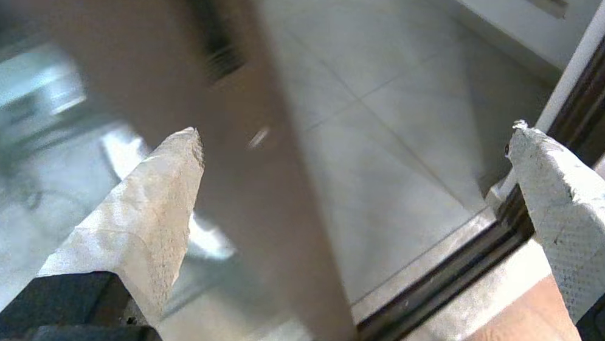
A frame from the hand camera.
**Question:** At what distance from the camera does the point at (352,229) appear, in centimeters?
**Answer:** Approximately 134.1 cm.

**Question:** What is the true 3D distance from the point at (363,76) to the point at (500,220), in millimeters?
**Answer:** It's about 777 mm.

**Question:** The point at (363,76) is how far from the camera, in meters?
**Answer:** Maybe 1.634 m.

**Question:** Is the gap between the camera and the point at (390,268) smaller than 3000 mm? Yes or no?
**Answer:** Yes

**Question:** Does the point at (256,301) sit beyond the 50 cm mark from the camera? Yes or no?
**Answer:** Yes

